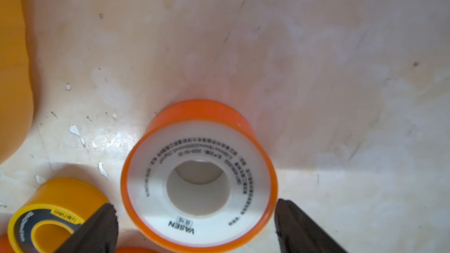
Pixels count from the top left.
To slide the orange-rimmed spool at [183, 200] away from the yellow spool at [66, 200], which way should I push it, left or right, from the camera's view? right
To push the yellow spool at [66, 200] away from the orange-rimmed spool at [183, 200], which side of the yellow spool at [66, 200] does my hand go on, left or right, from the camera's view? right
